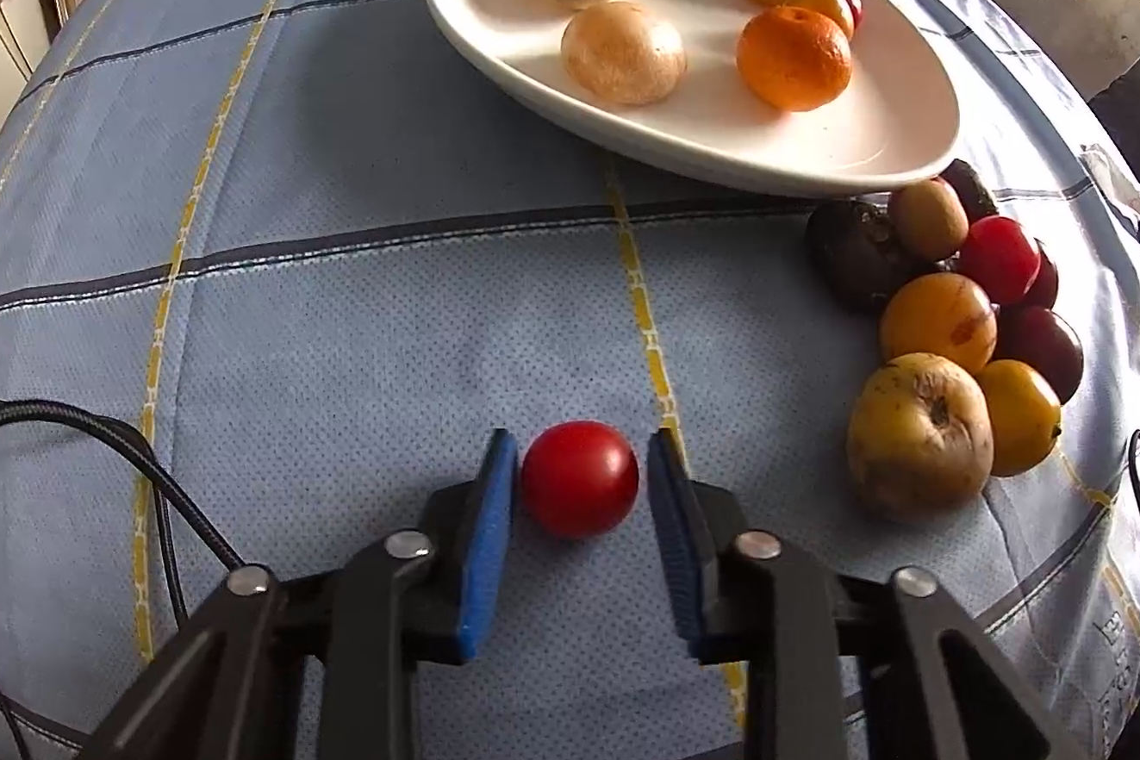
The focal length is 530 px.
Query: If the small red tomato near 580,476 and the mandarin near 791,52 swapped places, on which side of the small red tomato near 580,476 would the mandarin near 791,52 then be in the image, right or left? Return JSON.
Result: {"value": "left"}
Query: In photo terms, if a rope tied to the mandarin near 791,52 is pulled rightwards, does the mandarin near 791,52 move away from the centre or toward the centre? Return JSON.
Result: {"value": "away from the centre"}
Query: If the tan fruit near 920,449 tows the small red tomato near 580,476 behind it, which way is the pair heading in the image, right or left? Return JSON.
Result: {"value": "right"}
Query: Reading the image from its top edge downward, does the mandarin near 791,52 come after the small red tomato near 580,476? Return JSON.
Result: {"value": "no"}
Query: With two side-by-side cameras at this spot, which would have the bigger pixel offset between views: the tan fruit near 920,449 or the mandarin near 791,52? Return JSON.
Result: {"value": "the tan fruit"}
